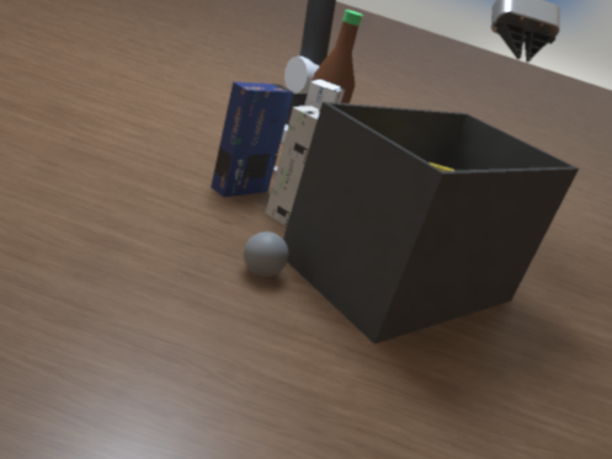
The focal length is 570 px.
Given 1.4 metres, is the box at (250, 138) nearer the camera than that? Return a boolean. true
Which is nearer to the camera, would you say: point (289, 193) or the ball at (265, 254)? the ball at (265, 254)
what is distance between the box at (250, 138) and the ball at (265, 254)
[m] around 0.252 metres
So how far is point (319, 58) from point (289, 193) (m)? around 0.421 metres
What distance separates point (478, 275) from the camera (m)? around 0.740 metres
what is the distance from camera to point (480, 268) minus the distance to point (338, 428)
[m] around 0.202 metres
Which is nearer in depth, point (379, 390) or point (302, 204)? point (379, 390)
